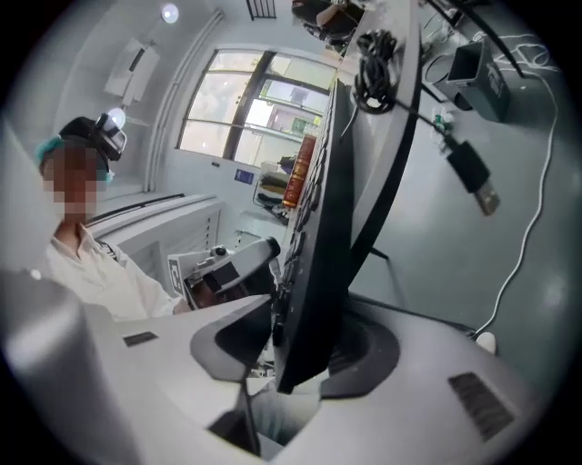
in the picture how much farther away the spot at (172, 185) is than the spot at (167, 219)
1.59 metres.
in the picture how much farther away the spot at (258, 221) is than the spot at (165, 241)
1.25 metres.
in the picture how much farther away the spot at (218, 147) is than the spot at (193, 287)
3.05 metres.
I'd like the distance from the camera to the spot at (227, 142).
3.15 metres.
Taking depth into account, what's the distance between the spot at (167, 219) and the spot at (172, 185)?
2.62 metres.
